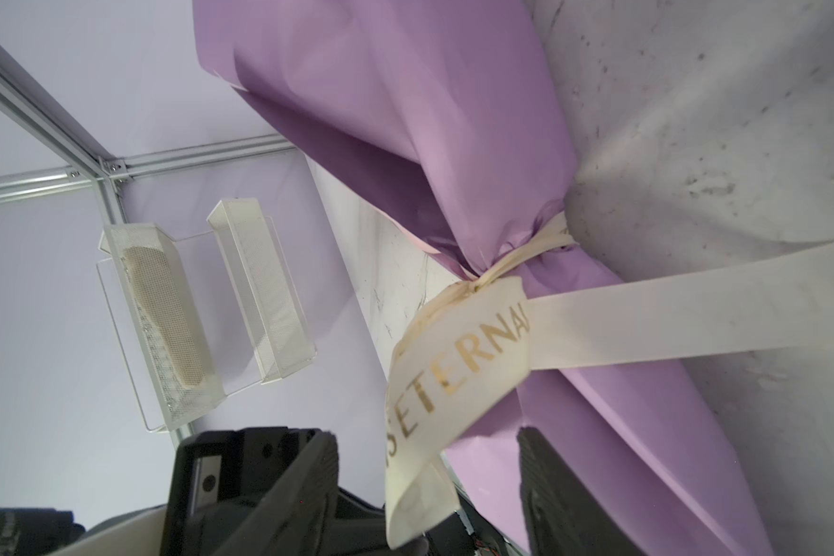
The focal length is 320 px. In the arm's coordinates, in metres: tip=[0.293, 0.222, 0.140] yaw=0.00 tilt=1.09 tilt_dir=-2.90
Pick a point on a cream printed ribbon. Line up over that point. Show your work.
Cream printed ribbon: pixel (667, 329)
Going straight down, the gripper lands at: (570, 353)
Error right in the image ≈ 0.014 m
Error up in the image ≈ 0.013 m
Image right, in the arm's axes = (cos(yaw), sin(yaw)) = (cos(0.00), sin(0.00)) = (1.000, 0.000)
Image up, in the arm's axes = (-sin(yaw), cos(yaw)) = (0.000, 1.000)
Move = error right * image right + error up * image up = 0.014 * (1.000, 0.000) + 0.013 * (0.000, 1.000) = (0.014, 0.013) m
Goal = tip + move = (0.293, 0.222) + (0.014, 0.013) = (0.307, 0.235) m
Distance to move = sqrt(0.014^2 + 0.013^2) = 0.019 m
Lined up before moving (within 0.02 m)? 0.019 < 0.02, so yes
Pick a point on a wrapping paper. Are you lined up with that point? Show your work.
Wrapping paper: pixel (402, 83)
Going straight down, the gripper lands at: (570, 353)
Error right in the image ≈ -0.081 m
Error up in the image ≈ 0.073 m
Image right, in the arm's axes = (cos(yaw), sin(yaw)) = (cos(0.00), sin(0.00)) = (1.000, 0.000)
Image up, in the arm's axes = (-sin(yaw), cos(yaw)) = (0.000, 1.000)
Move = error right * image right + error up * image up = -0.081 * (1.000, 0.000) + 0.073 * (0.000, 1.000) = (-0.081, 0.073) m
Goal = tip + move = (0.293, 0.222) + (-0.081, 0.073) = (0.212, 0.295) m
Distance to move = sqrt((-0.081)^2 + 0.073^2) = 0.109 m
Lined up (within 0.02 m)? 0.109 >= 0.02, so no
